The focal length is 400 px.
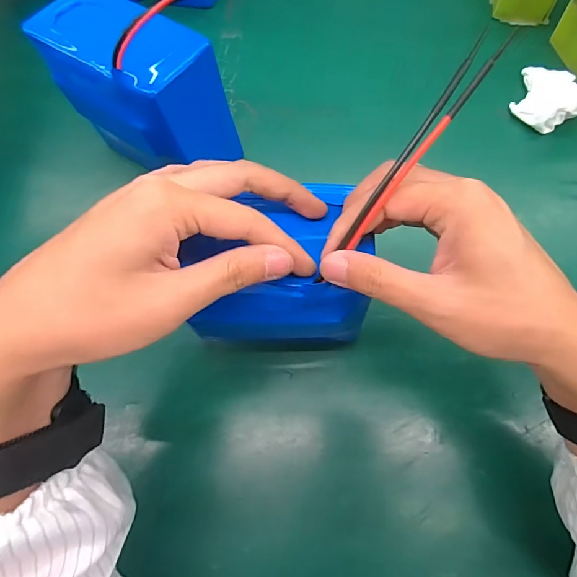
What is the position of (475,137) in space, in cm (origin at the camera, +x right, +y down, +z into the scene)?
(21.9, -17.7, 42.3)

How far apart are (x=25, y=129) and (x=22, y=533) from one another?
49.1 cm

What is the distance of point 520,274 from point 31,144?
1.917 ft

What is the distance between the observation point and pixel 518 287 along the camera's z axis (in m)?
0.17

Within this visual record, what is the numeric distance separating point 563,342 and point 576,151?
1.205 ft

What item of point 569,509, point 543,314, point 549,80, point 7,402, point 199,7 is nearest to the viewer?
point 543,314

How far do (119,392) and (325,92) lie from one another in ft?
1.32

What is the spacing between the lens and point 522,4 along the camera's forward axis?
44.7 centimetres

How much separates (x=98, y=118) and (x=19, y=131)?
227 mm

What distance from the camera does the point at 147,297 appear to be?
0.575 ft

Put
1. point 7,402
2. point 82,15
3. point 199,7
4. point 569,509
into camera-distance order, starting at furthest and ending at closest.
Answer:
point 199,7, point 82,15, point 569,509, point 7,402

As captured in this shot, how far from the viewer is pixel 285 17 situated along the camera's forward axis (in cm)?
53.4

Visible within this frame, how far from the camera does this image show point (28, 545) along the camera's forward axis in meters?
0.20

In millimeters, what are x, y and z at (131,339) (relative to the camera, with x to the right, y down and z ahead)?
(-63, 19, 180)

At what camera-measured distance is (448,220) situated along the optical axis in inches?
6.99

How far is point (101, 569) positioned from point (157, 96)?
287 mm

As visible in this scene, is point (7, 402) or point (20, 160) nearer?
point (7, 402)

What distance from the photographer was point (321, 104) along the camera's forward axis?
0.48 metres

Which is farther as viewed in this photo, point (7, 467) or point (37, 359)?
point (7, 467)

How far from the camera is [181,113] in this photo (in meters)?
0.32

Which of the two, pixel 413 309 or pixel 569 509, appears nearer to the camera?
pixel 413 309

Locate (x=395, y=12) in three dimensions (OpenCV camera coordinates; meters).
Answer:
(0.171, -0.441, 0.567)

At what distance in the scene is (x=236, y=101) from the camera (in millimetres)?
458
